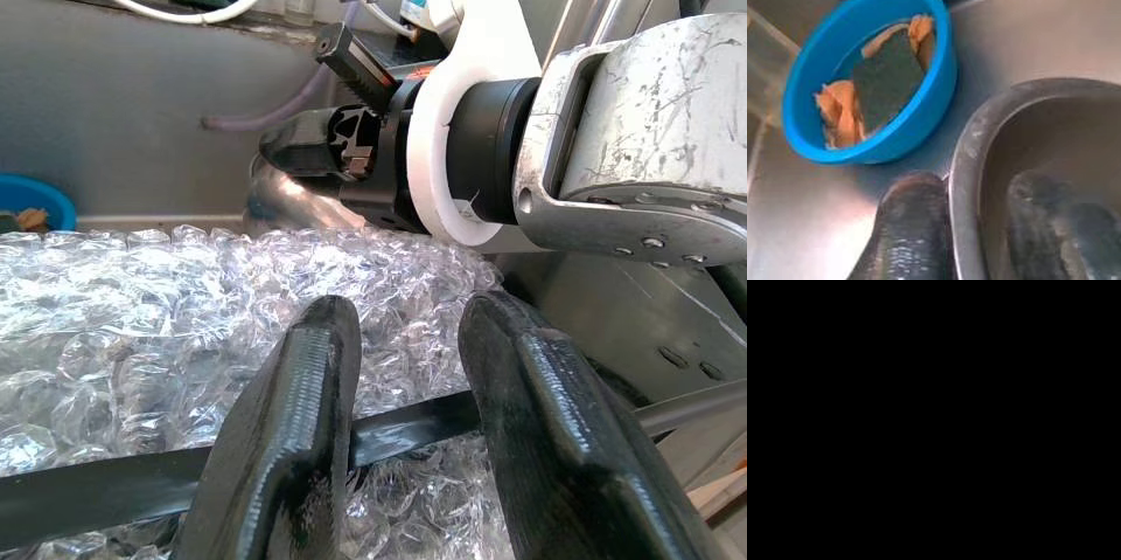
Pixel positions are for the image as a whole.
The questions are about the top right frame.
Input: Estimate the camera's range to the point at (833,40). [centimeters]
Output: about 50.1 cm
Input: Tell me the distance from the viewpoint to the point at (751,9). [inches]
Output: about 19.5 in
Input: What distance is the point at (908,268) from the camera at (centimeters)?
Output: about 6.8 cm
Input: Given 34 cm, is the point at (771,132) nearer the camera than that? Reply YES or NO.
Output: NO
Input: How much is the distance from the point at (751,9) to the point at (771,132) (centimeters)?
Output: about 12.7 cm
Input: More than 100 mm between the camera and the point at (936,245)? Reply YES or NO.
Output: NO
